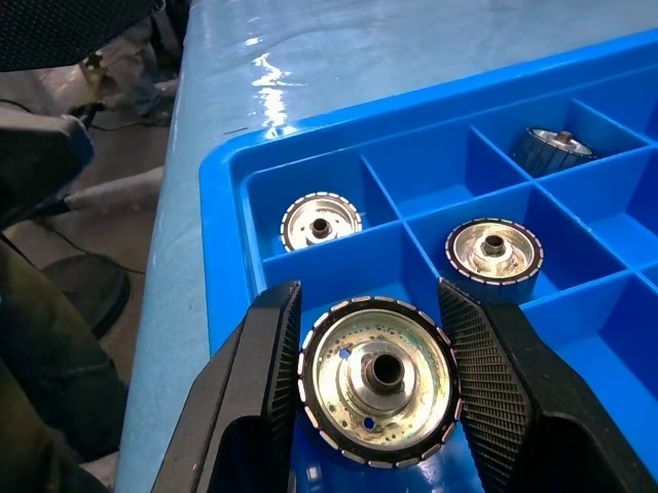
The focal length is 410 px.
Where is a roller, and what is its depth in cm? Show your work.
Location: (378, 380)
Edge pixels: (366, 296), (390, 468)
Span in the image = √((390 − 366)² + (468 − 296)²) = 174 px
Physical span ≈ 3.9 cm
Distance = focal length × physical span / span in the image = 410 × 3.9 / 174 = 9.2 cm
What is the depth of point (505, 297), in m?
0.148
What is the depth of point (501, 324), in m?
0.079
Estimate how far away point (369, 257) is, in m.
0.161
